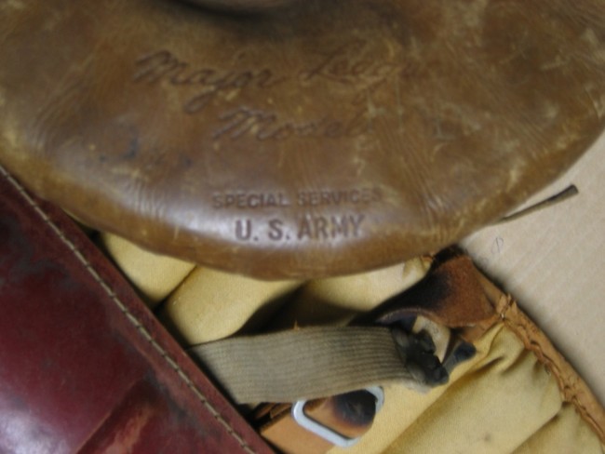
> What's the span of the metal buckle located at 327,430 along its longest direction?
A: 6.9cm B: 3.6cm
B
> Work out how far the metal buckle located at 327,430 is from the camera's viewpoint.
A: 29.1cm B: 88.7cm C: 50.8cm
C
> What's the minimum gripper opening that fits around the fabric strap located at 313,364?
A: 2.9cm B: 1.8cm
A
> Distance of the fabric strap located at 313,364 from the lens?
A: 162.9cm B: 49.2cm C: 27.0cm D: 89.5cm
B
